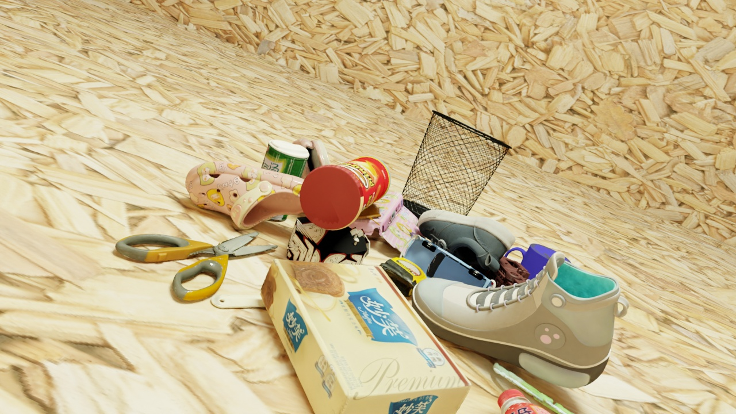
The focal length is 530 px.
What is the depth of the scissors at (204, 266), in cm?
67.2
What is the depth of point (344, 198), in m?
0.746
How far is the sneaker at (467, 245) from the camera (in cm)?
91.7
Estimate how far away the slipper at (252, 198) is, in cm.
78.0
